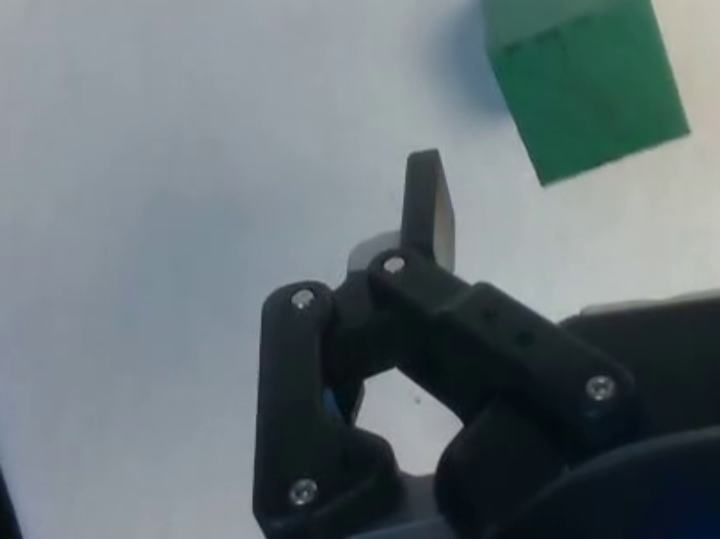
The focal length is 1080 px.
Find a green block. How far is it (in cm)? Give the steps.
Pixel: (589, 57)
Edges: (501, 88), (659, 31)
Apparent size = √((659 − 501)² + (88 − 31)²) = 168 px
Real size ≈ 4.6 cm
Distance from the camera = focal length × real size ÷ apparent size = 1080 × 4.6 ÷ 168 = 29.6 cm
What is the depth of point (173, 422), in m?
0.46
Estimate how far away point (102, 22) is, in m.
0.35
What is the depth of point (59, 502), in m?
0.48
